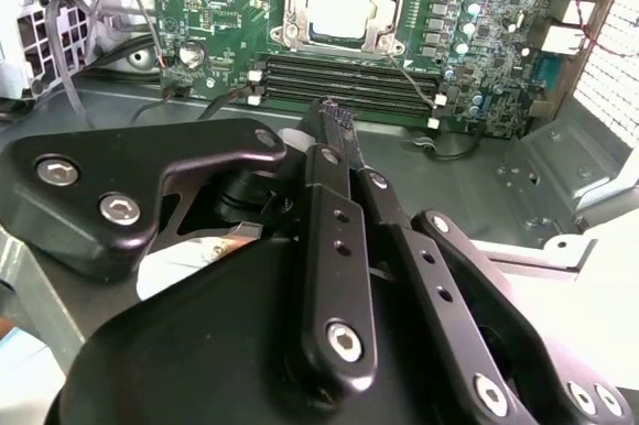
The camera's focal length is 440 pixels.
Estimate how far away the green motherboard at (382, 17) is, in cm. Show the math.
Real size ~ 29.5 cm
Edges: (158, 17), (572, 17)
Size in the image = 572 - 158 = 414 px
Distance = focal length * real size / size in the image = 440 * 29.5 / 414 = 31.4 cm
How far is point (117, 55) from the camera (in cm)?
37.7
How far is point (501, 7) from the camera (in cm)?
30.7
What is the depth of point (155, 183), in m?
0.082
